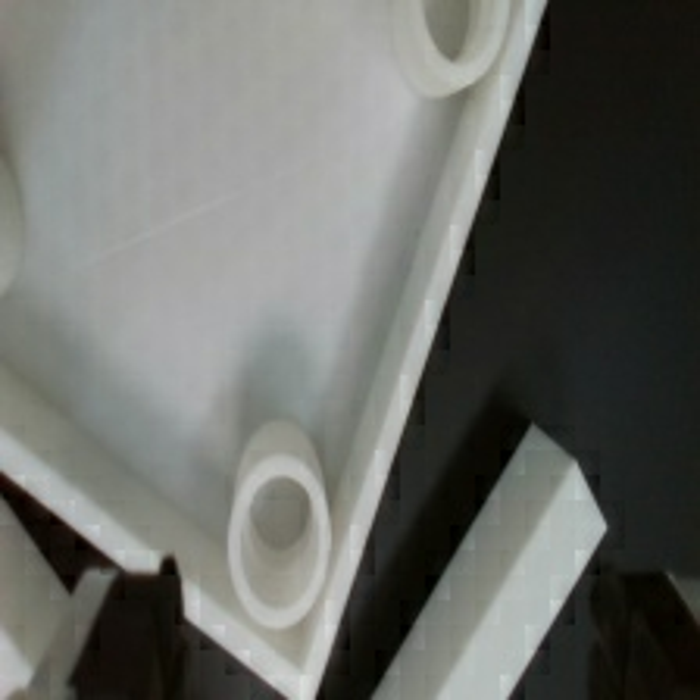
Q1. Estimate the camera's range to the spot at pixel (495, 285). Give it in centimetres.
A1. 19.5 centimetres

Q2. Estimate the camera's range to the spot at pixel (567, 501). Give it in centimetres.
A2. 17.6 centimetres

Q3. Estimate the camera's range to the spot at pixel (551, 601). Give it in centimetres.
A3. 17.9 centimetres

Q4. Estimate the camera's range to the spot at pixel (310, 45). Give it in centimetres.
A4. 17.3 centimetres

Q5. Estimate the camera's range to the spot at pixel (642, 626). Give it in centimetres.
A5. 7.3 centimetres

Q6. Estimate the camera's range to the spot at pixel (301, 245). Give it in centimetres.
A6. 17.9 centimetres

